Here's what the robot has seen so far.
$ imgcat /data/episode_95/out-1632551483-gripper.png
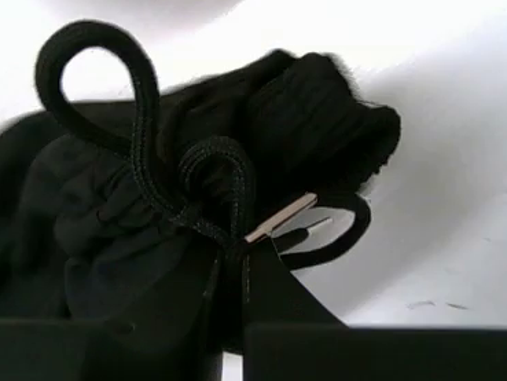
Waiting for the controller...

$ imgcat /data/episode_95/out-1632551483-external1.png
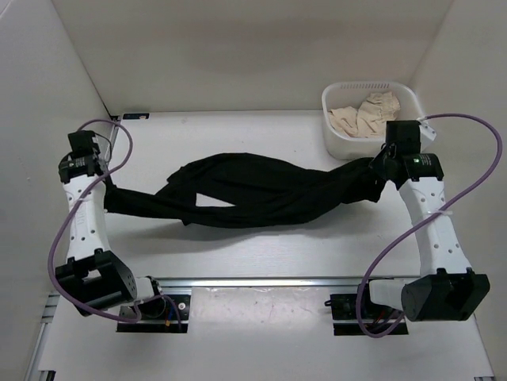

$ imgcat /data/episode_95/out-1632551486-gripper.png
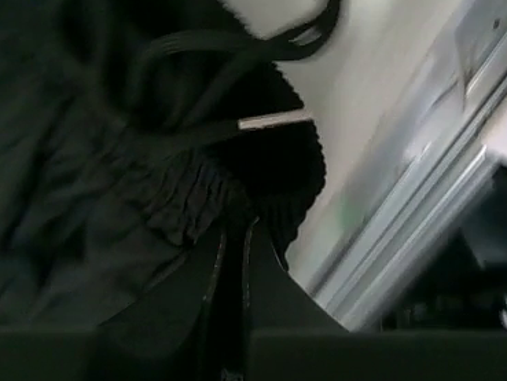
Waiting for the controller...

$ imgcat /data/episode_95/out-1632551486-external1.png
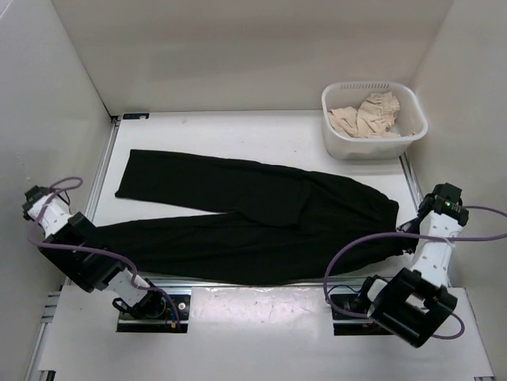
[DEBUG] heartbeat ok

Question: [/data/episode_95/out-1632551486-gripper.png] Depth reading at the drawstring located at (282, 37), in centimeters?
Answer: 18.9 cm

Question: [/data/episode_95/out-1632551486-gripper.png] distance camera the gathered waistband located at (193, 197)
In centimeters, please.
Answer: 20.4 cm

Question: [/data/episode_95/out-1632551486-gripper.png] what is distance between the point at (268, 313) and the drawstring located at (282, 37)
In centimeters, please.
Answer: 12.9 cm

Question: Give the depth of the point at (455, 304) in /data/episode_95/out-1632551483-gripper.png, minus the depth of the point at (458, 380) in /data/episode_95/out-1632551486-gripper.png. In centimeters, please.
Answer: 30.1 cm

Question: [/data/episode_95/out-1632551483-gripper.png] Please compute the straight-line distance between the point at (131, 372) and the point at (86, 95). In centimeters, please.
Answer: 36.9 cm

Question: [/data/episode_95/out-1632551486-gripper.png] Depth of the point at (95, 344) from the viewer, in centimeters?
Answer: 3.7 cm

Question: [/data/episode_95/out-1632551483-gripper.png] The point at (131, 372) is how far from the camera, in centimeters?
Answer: 4.4 cm

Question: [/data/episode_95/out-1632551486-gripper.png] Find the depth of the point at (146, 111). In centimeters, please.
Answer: 19.8 cm

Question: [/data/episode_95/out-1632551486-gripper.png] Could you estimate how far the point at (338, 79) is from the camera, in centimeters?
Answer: 21.0 cm

